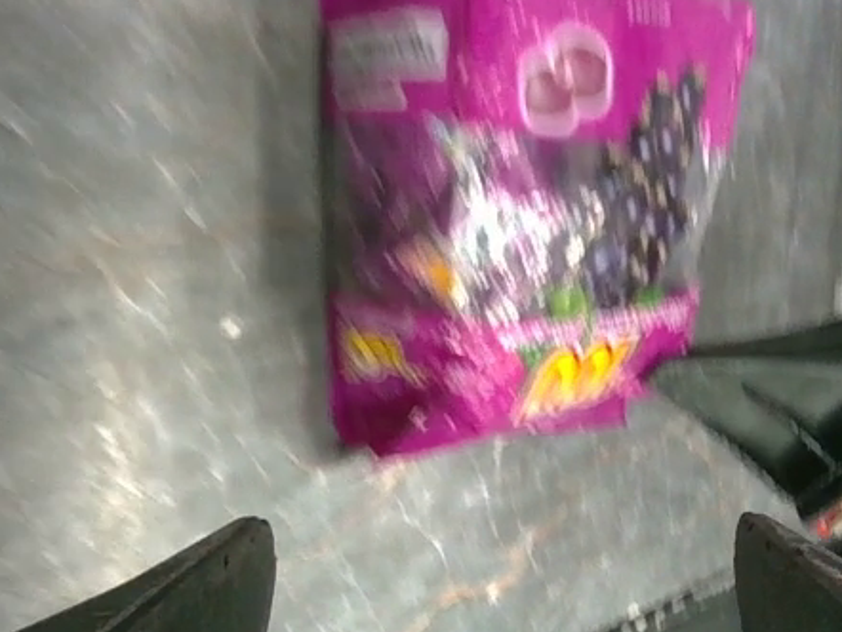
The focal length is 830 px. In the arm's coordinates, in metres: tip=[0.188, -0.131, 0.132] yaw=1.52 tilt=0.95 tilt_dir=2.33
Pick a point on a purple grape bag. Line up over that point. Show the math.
Purple grape bag: pixel (534, 82)
Spot straight below the gripper: (199, 409)
Gap right in the image ≈ 0.069 m
Gap up in the image ≈ 0.088 m
Image right, in the arm's axes = (cos(yaw), sin(yaw)) = (cos(1.52), sin(1.52)) = (0.051, 0.999)
Image up, in the arm's axes = (-sin(yaw), cos(yaw)) = (-0.999, 0.051)
Move = gap right · image right + gap up · image up = 0.069 · (0.051, 0.999) + 0.088 · (-0.999, 0.051) = (-0.084, 0.073) m
Goal = tip + move = (0.188, -0.131) + (-0.084, 0.073) = (0.104, -0.058) m
Length of the move = √((-0.084)² + 0.073²) = 0.111 m
Already lined up (within 0.02 m)? 0.111 ≥ 0.02, so no
